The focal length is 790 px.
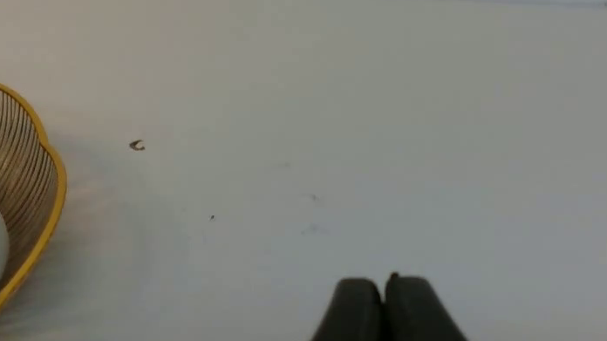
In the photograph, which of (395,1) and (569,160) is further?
(395,1)

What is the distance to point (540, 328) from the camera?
30.9 cm

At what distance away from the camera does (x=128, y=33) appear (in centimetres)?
50.5

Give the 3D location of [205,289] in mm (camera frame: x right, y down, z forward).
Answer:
(-40, 48, 328)

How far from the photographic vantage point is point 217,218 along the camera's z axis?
36.2cm

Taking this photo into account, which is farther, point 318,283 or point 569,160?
point 569,160

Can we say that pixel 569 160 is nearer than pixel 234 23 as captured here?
Yes

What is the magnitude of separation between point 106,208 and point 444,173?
160mm

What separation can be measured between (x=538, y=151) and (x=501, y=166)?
2.5cm

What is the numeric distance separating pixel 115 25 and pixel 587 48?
300mm

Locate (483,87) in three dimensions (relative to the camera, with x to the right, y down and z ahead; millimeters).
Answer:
(104, -48, 450)

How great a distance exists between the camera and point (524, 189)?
376 millimetres

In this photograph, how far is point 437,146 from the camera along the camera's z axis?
15.98 inches

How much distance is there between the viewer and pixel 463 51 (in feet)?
1.592

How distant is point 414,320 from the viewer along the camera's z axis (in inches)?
3.90

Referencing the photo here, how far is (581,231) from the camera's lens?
352 millimetres

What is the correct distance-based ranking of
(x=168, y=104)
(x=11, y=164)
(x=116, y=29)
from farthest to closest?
(x=116, y=29) > (x=168, y=104) > (x=11, y=164)

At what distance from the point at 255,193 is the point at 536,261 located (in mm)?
132

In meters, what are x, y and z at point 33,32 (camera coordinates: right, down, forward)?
(-0.168, -0.086, 0.505)

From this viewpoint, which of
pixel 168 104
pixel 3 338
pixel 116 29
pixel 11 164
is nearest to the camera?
pixel 3 338

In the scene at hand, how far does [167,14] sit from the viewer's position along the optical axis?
1.725 feet

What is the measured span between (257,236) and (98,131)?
0.119m

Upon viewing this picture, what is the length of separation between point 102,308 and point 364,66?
0.222 meters
